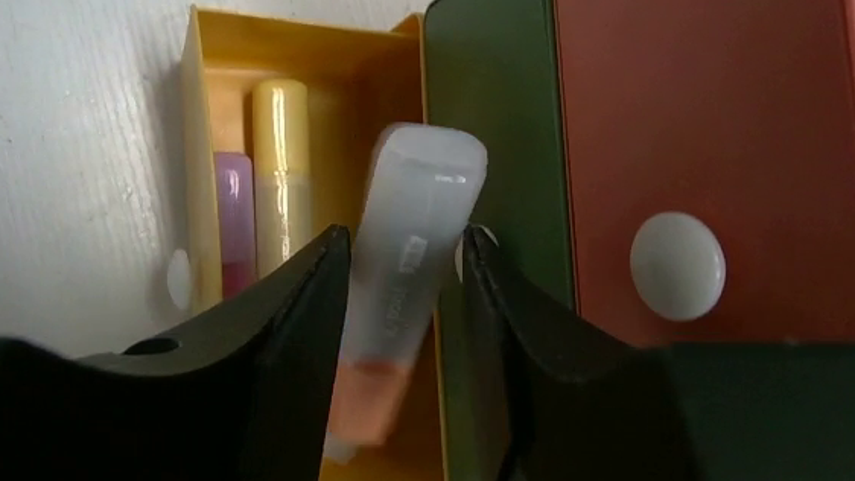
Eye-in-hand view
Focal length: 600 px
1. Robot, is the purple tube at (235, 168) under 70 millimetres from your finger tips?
No.
